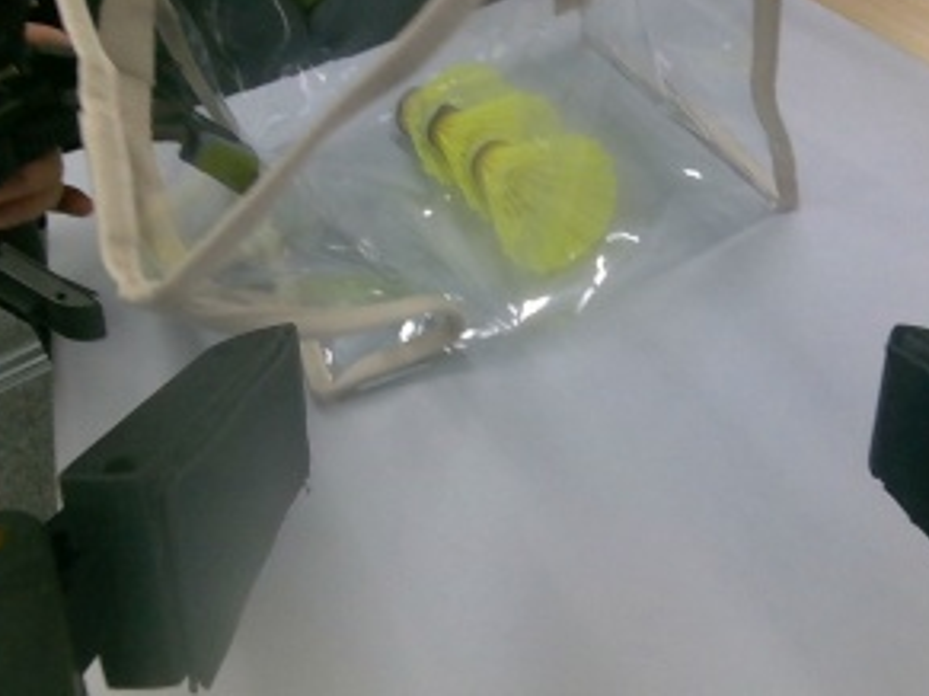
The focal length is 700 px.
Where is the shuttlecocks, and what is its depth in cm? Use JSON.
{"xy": [521, 170], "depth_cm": 31.1}
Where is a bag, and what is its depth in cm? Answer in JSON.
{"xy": [681, 106], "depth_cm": 39.8}
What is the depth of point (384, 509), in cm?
26.7
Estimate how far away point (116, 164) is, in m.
0.201
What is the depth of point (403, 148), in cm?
41.1
